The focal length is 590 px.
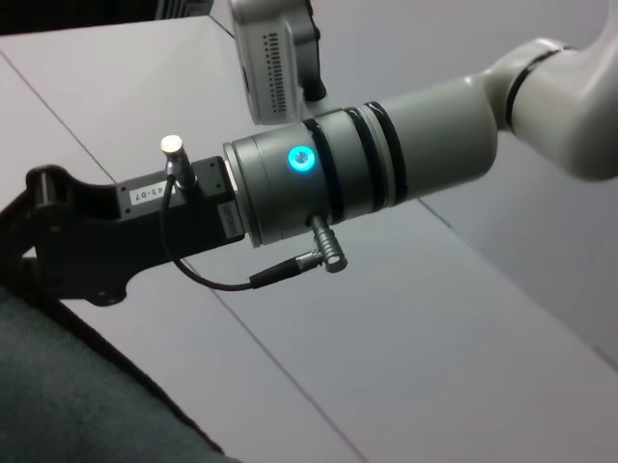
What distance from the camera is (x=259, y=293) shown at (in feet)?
2.147

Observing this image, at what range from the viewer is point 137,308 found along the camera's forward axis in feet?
1.933

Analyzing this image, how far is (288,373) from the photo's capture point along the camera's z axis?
0.600 metres

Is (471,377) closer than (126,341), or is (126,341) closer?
(126,341)

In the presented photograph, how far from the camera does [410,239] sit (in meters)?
0.806

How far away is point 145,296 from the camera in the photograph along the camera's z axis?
0.602 meters

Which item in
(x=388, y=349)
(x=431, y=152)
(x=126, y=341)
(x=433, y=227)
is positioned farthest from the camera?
(x=433, y=227)

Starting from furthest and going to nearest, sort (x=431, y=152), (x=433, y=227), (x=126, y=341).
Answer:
(x=433, y=227) > (x=126, y=341) > (x=431, y=152)

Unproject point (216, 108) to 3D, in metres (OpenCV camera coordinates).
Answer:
(-0.124, -0.183, 0.852)

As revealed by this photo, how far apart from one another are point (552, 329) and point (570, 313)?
0.031 metres

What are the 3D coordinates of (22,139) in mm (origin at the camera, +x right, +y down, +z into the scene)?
(-321, -110, 682)

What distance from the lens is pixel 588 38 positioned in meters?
0.673

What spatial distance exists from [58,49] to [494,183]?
2.034ft

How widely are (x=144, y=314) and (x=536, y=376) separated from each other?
1.532 ft

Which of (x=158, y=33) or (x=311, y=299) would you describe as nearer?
(x=311, y=299)

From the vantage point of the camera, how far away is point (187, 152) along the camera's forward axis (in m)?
0.767

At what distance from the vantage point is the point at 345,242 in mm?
757

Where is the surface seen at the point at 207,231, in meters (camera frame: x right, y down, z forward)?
(-0.050, -0.002, 0.310)

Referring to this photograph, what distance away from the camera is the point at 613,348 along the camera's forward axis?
0.762 metres

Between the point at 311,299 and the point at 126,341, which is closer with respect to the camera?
the point at 126,341

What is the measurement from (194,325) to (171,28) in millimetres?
562

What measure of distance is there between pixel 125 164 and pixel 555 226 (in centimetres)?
54.4

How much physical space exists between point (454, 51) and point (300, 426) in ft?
1.681
